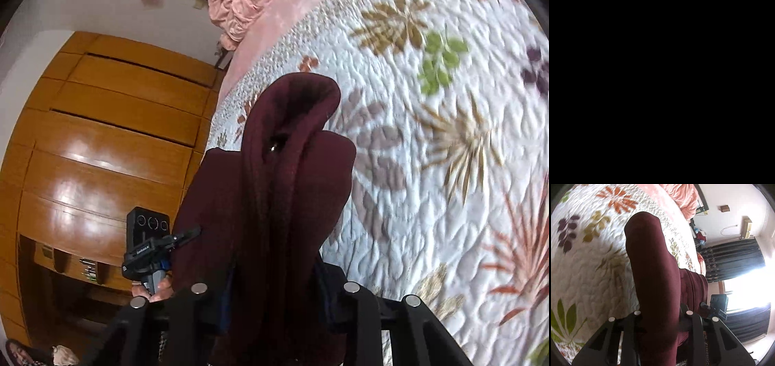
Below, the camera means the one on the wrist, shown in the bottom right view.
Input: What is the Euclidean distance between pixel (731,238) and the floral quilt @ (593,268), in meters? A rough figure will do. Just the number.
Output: 3.39
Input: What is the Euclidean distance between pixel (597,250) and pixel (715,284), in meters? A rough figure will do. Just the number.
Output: 2.85
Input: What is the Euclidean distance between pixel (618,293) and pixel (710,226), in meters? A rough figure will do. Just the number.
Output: 2.64
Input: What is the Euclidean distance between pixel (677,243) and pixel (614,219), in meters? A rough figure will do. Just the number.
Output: 0.41
